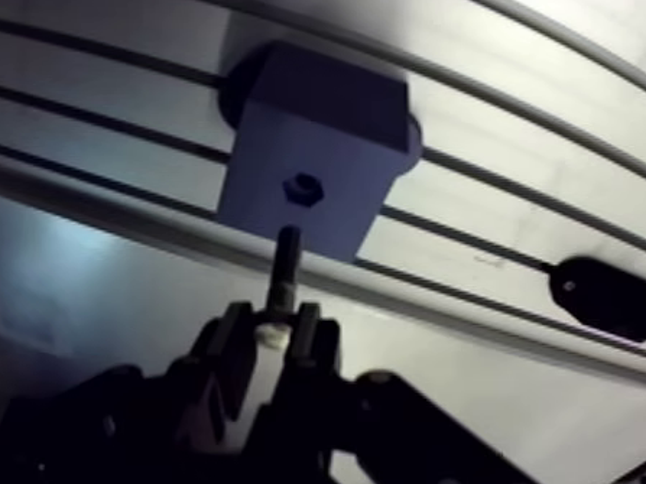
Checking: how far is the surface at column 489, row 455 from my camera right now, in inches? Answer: 3.9 in
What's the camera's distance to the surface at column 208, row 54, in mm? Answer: 290 mm
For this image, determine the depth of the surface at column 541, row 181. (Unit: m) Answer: 0.317 m
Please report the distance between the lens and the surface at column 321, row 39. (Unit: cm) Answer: 27.8 cm
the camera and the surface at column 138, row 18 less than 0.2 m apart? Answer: nope
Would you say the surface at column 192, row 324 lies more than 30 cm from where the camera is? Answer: yep
